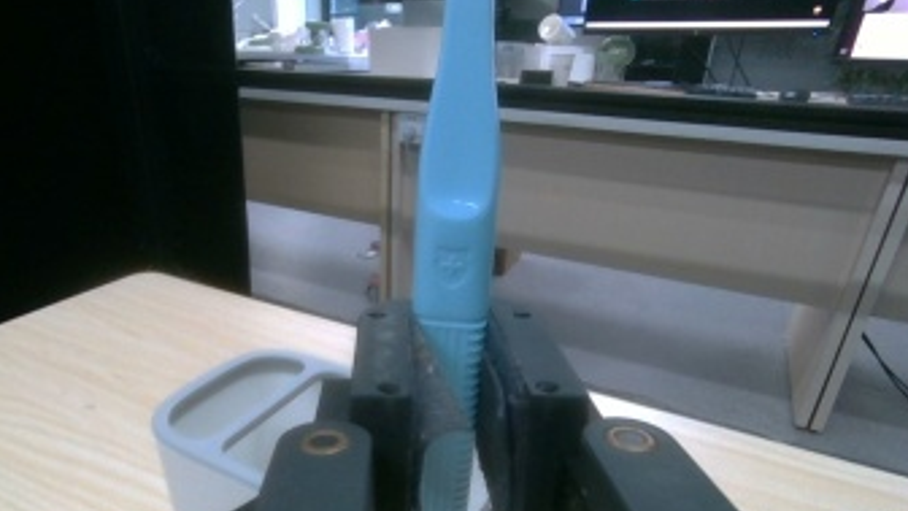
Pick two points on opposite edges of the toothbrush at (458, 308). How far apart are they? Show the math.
Physical size ≈ 1.2 cm
Edge pixels: (413, 305), (486, 310)
Size in the image = √((486 - 413)² + (310 - 305)²) = 73 px
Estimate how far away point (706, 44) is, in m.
1.587
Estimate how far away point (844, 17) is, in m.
1.364
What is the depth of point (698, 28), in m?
1.520
